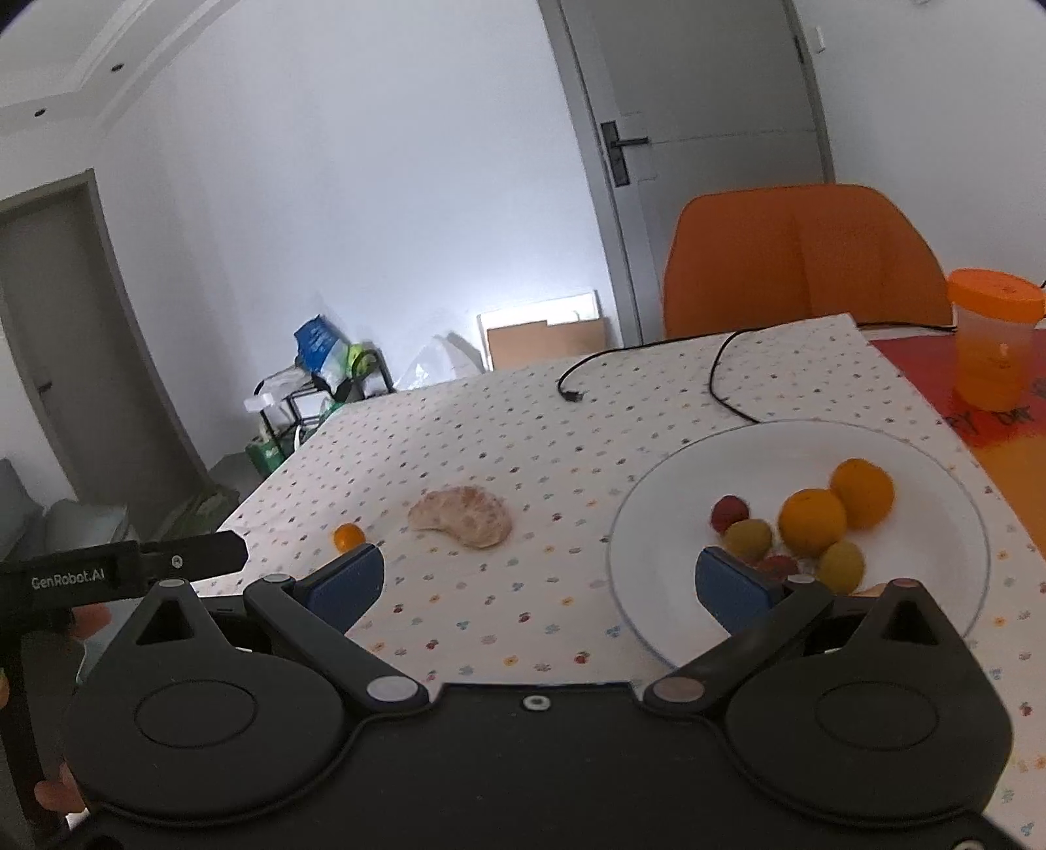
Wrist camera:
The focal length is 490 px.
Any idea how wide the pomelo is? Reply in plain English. I'd put it at 1.7 inches.
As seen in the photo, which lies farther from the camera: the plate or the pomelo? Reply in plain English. The pomelo is further away.
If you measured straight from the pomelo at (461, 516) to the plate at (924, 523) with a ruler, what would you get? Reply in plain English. Roughly 12.2 inches in a straight line.
